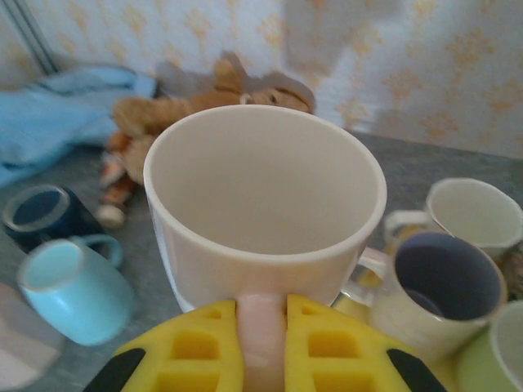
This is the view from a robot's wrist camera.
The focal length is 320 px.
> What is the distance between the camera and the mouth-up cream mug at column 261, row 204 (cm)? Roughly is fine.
16 cm
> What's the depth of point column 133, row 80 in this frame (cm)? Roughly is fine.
68 cm
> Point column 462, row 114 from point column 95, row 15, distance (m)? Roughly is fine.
0.70 m
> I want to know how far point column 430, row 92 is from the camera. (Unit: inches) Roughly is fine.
19 in
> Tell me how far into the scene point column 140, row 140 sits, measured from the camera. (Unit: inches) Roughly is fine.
17 in
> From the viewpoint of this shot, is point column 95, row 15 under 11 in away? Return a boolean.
false
